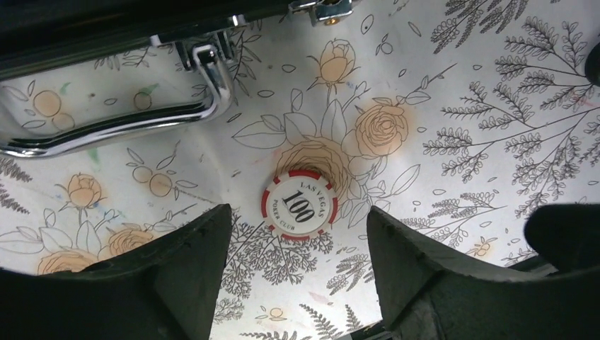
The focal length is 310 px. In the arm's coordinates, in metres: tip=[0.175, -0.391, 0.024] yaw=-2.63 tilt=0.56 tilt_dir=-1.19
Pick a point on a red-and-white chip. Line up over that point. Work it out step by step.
Red-and-white chip: pixel (298, 203)
Spot straight below the gripper: (295, 201)
Offset right in the picture: about 0.002 m
Offset up in the picture: about -0.001 m
Picture right, in the arm's axes = (cos(yaw), sin(yaw)) = (cos(-2.63), sin(-2.63)) = (-0.872, -0.490)
Picture up, in the arm's axes = (-sin(yaw), cos(yaw)) = (0.490, -0.872)
Move = offset right * picture right + offset up * picture up = 0.002 * (-0.872, -0.490) + (-0.001) * (0.490, -0.872) = (-0.002, 0.000) m
Goal = tip + move = (0.175, -0.391) + (-0.002, 0.000) = (0.173, -0.391) m
Length of the move = sqrt((-0.002)^2 + 0.000^2) = 0.002 m
Already lined up (within 0.02 m)? 0.002 < 0.02, so yes
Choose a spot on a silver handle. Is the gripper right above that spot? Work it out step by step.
Silver handle: pixel (130, 125)
Spot straight below the gripper: (295, 201)
Offset right in the picture: about -0.074 m
Offset up in the picture: about 0.042 m
Picture right, in the arm's axes = (cos(yaw), sin(yaw)) = (cos(-2.63), sin(-2.63)) = (-0.872, -0.490)
Picture up, in the arm's axes = (-sin(yaw), cos(yaw)) = (0.490, -0.872)
Move = offset right * picture right + offset up * picture up = -0.074 * (-0.872, -0.490) + 0.042 * (0.490, -0.872) = (0.085, 0.000) m
Goal = tip + move = (0.175, -0.391) + (0.085, 0.000) = (0.260, -0.391) m
Length of the move = sqrt(0.085^2 + 0.000^2) = 0.085 m
Lined up (within 0.02 m)? 0.085 >= 0.02, so no
